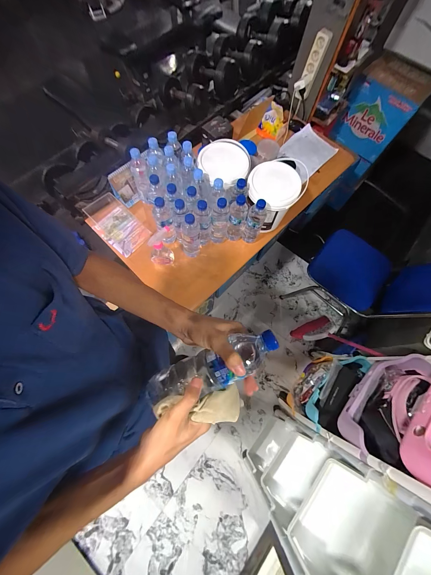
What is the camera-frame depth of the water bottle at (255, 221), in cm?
89.6
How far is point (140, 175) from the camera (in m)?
0.884
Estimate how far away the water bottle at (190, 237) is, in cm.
84.1
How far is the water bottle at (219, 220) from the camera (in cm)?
86.7
